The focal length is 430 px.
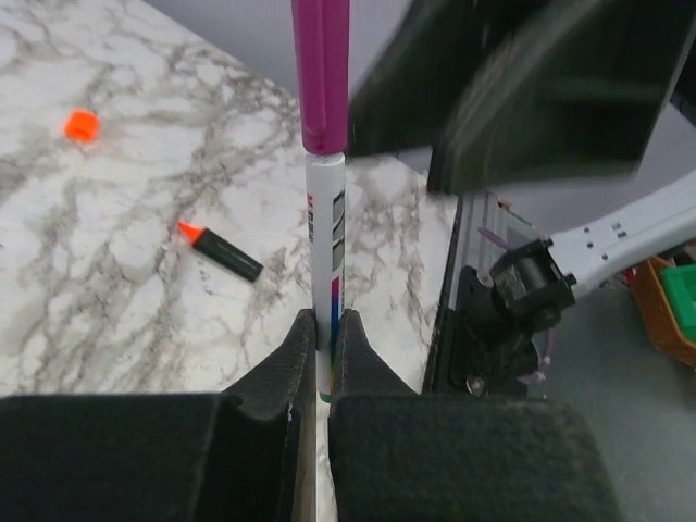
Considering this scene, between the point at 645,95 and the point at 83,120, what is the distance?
1.692 ft

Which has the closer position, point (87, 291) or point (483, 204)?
point (87, 291)

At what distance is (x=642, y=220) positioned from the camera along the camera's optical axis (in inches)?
15.91

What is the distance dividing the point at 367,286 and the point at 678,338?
0.530m

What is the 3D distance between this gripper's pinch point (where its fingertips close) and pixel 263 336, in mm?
289

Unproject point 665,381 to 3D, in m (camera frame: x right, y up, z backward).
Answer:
(0.510, -0.187, -0.686)

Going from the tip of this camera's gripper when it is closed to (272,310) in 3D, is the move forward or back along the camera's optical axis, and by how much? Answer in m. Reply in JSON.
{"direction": "forward", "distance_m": 0.295}

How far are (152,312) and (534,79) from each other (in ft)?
1.228

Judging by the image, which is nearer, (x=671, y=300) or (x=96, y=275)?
(x=96, y=275)

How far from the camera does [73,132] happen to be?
1.480ft

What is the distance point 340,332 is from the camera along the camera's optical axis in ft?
0.396

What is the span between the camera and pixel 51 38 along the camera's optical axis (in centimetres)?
52.4

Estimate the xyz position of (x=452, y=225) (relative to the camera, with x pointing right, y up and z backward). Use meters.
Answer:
(0.161, 0.065, -0.679)

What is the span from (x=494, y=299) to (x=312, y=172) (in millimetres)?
445

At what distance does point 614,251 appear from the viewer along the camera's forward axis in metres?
0.410

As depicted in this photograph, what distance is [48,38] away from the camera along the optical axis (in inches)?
20.52

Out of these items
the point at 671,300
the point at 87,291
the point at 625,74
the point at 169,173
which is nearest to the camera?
the point at 625,74

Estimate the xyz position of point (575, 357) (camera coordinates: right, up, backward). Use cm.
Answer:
(32.7, -13.3, -61.8)

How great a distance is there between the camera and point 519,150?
10.9 centimetres

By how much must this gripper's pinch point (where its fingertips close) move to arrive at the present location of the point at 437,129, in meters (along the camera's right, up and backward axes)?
(0.036, 0.066, 0.004)

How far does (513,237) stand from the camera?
73.6 cm

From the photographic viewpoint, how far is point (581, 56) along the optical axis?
0.355 feet

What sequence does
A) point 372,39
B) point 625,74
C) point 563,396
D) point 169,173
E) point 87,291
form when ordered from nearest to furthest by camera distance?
point 625,74, point 87,291, point 169,173, point 563,396, point 372,39

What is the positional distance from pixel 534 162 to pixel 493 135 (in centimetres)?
2.6

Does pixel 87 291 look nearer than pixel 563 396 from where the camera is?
Yes

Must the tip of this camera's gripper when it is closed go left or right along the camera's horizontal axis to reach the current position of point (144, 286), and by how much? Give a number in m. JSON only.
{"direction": "left", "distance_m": 0.188}

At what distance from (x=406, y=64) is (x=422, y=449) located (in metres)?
0.118
